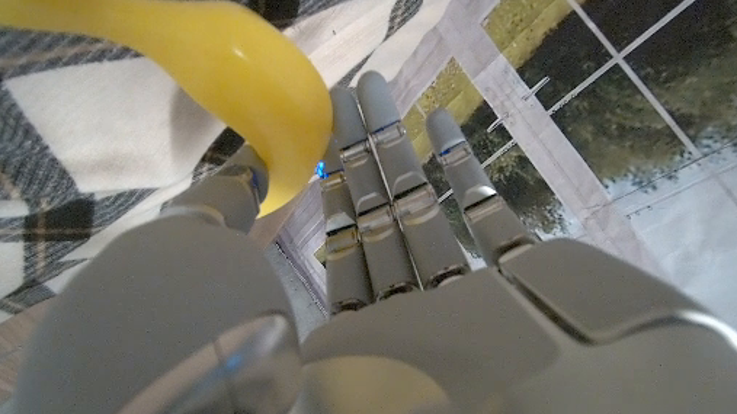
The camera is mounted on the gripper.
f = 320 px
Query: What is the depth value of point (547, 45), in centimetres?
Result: approximately 35.5 cm
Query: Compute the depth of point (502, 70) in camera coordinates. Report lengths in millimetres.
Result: approximately 391 mm
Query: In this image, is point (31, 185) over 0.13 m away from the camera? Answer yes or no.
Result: yes
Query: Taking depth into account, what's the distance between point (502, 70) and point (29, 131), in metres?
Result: approximately 0.421 m
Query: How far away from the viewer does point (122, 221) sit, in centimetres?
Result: approximately 27.1 cm
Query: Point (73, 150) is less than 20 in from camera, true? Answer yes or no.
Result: yes
